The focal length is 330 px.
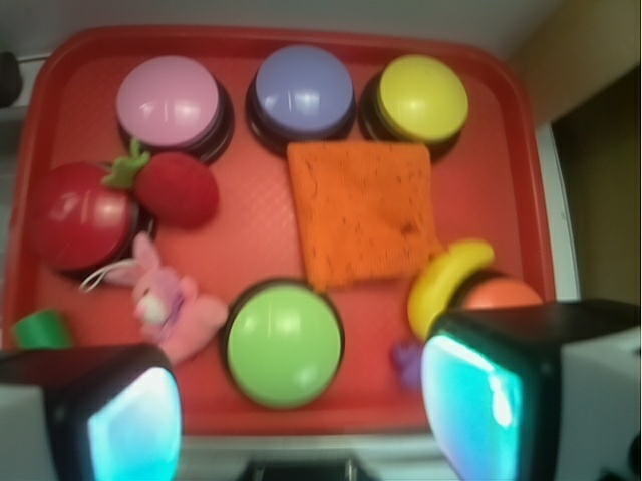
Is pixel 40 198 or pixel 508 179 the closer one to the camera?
pixel 40 198

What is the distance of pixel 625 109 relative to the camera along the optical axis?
0.235 m

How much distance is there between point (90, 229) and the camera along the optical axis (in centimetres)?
21.7

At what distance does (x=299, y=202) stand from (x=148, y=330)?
134mm

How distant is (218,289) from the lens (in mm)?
239

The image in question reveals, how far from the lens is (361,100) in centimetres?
26.3

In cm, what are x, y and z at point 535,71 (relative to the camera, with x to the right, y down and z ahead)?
(19.6, -14.8, 26.3)

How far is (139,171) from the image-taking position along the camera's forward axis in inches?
8.47

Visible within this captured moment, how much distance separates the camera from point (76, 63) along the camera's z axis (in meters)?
0.257

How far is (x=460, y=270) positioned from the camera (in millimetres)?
236

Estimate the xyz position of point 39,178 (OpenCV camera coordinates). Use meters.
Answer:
(-0.202, -0.051, 0.238)

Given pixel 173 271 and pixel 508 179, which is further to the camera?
pixel 508 179

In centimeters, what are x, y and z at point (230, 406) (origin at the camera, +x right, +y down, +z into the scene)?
(-5.2, 11.3, 22.9)

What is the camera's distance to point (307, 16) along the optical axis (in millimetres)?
256

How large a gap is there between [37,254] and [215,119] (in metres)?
0.157

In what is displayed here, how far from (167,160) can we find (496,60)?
28.9 centimetres

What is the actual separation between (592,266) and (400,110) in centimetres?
22.1

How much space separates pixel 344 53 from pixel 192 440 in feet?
1.048

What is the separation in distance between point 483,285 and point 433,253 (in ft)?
0.134

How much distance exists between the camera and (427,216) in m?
0.236

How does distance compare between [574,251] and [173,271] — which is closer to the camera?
[173,271]
